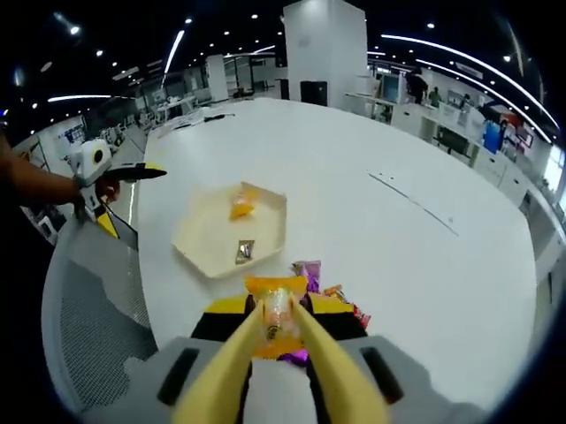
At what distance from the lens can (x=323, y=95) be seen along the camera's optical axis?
7.682 ft

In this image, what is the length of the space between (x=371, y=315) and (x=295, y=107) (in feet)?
4.187

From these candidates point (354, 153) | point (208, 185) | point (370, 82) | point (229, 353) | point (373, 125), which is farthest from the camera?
point (370, 82)

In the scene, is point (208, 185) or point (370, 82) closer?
point (208, 185)

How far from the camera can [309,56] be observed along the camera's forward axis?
2159mm

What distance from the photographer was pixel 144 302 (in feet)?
0.762

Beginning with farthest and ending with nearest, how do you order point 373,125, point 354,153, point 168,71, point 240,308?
point 168,71
point 373,125
point 354,153
point 240,308

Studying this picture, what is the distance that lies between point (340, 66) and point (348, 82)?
1.064 ft

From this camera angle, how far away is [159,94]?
13.451 ft

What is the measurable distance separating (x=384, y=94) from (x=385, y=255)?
97.73 inches

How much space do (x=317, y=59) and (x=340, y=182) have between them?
2925 mm

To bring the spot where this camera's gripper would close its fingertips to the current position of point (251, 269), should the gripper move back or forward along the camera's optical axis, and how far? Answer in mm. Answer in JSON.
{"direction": "forward", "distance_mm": 147}

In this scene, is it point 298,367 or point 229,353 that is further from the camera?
point 298,367

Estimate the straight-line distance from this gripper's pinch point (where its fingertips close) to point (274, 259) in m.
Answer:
0.161

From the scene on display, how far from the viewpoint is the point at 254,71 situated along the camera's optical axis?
4752mm

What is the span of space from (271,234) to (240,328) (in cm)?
24.7

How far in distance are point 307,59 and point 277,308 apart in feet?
11.070

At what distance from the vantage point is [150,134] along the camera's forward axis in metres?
1.121

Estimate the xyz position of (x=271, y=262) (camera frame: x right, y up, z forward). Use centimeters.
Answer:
(-1.2, -7.6, 28.2)

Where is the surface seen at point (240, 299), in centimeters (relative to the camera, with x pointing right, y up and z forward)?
(-2.2, -4.9, 9.8)

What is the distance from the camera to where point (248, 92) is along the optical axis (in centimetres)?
524.2

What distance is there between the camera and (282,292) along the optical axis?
126 millimetres

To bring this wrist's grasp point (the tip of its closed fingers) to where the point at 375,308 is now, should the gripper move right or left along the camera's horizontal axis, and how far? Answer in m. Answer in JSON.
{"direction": "right", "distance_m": 0.121}

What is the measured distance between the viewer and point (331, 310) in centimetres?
8.5

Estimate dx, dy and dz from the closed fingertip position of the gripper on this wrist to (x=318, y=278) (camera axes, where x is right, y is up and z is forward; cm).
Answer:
(4.2, -3.4, 11.4)

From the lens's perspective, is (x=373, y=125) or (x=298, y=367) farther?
(x=373, y=125)

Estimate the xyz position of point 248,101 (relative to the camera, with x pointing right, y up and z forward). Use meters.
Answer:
(-0.308, 1.092, 1.546)
